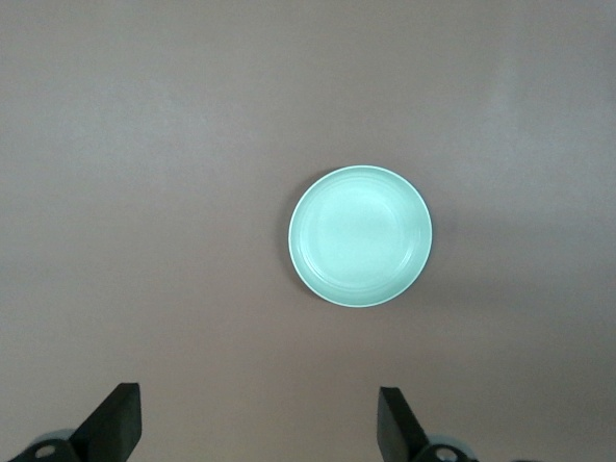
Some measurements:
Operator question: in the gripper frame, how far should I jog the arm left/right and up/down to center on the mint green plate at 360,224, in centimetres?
11.6 cm right / 6.8 cm up
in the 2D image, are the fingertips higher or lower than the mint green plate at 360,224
Lower
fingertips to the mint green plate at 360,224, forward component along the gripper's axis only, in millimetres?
Approximately 424 mm
